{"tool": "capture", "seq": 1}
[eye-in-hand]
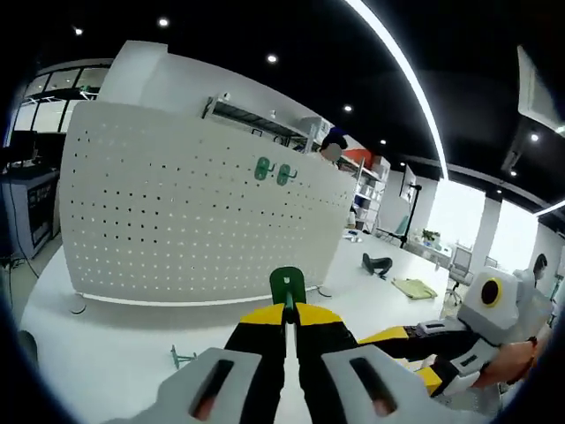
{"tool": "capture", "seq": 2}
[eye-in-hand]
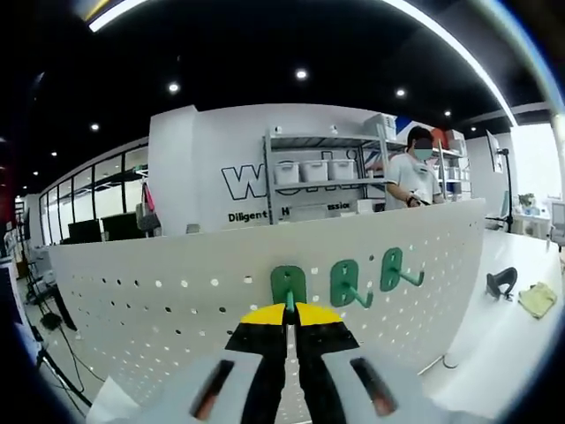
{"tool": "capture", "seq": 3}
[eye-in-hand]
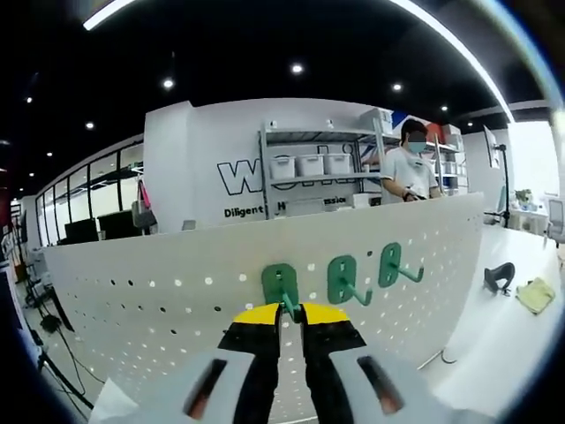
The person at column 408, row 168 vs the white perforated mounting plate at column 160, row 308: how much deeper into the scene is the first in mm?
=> 1140 millimetres
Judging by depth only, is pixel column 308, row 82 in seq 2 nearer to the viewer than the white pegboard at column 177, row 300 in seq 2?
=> Nope
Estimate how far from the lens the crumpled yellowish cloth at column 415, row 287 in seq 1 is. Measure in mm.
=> 717 millimetres
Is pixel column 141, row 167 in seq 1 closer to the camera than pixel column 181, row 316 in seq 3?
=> Nope
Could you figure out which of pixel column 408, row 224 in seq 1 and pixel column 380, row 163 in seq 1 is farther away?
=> Pixel column 380, row 163 in seq 1
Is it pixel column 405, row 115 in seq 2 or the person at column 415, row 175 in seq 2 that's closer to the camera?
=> The person at column 415, row 175 in seq 2
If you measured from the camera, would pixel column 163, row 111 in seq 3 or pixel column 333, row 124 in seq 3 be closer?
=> Pixel column 163, row 111 in seq 3
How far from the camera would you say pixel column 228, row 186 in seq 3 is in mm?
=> 2423 millimetres
